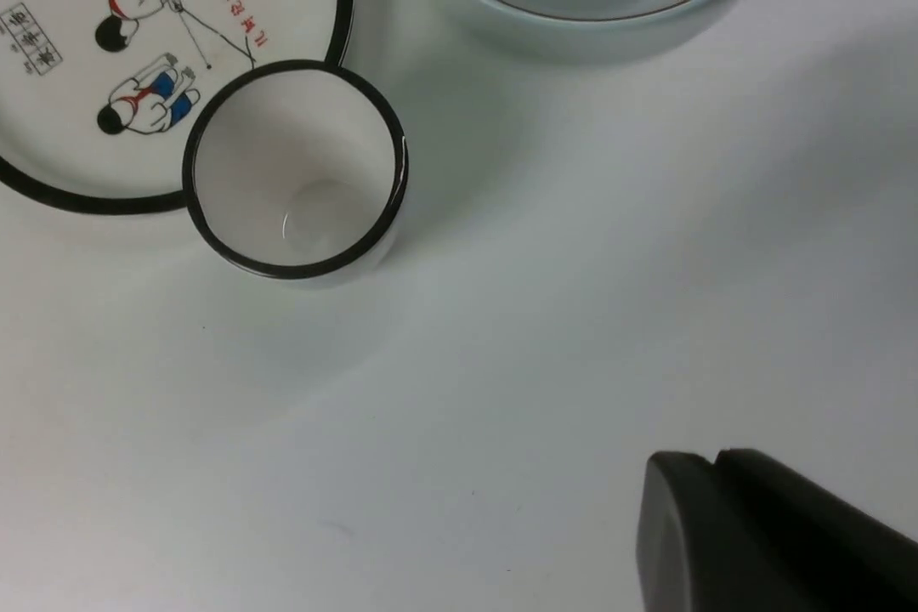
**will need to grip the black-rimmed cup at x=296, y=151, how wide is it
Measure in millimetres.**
approx. 78 millimetres

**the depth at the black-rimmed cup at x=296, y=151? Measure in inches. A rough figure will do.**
approx. 12 inches

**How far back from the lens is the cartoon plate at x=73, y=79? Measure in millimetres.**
approx. 348 millimetres

